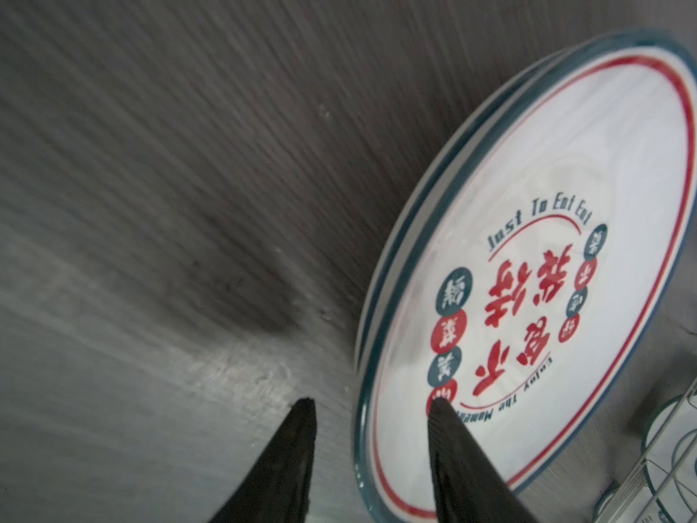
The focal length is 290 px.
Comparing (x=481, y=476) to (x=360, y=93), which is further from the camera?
(x=360, y=93)

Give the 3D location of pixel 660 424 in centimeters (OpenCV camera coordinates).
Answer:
(38.7, 19.0, 34.0)

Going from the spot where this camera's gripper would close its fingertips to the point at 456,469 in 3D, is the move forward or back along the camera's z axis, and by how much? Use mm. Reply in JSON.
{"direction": "back", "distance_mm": 31}

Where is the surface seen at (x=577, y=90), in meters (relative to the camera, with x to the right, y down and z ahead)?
(0.069, -0.048, 0.081)

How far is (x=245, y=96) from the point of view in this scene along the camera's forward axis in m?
0.078

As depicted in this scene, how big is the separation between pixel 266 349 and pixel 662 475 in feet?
1.688

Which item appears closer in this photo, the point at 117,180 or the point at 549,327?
the point at 117,180

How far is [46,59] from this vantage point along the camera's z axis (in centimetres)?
6.3

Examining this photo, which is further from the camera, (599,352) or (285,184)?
(599,352)

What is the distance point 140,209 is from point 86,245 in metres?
0.015

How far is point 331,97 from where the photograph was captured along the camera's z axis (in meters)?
0.085

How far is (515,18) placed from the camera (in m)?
0.098

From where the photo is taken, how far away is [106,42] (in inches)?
2.56

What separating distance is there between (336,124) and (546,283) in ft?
0.395

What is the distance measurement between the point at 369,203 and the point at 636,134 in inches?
4.36

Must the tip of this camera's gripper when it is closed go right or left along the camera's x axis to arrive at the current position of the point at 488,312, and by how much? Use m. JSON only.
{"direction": "right", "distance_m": 0.054}

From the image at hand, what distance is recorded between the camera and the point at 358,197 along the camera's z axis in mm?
101

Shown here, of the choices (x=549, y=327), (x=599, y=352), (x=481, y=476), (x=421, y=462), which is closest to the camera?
(x=481, y=476)

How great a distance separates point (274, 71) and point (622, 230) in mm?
178

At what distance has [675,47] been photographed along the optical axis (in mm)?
82

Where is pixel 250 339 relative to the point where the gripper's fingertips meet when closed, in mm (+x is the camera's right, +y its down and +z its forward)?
(-40, -22, 10)

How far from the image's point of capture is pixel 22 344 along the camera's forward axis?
81 millimetres

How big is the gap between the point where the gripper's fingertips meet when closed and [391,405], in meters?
0.013

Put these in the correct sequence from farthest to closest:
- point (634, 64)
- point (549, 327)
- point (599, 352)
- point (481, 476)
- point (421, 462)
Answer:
point (599, 352)
point (549, 327)
point (421, 462)
point (634, 64)
point (481, 476)

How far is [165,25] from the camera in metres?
0.067

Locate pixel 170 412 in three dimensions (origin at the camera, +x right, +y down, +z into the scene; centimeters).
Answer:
(-5.9, 4.7, 10.4)
